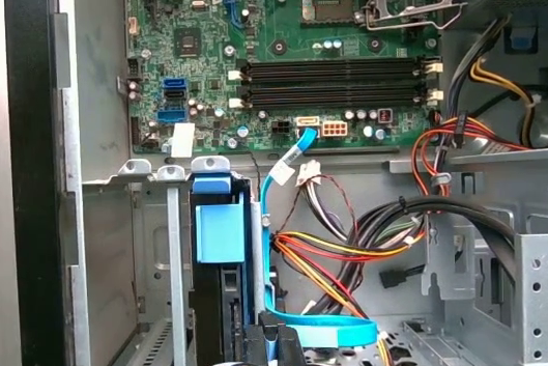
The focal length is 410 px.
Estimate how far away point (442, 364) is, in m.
0.258
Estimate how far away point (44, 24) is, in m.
0.168
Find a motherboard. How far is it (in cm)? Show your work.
Location: (263, 37)
Opposite edges: (127, 43), (438, 43)
Size in pixels = 438 - 127 = 311 px
Physical size ~ 24.5 cm
Distance from the camera = focal length * physical size / size in pixels = 410 * 24.5 / 311 = 32.3 cm
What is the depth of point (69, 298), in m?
0.176
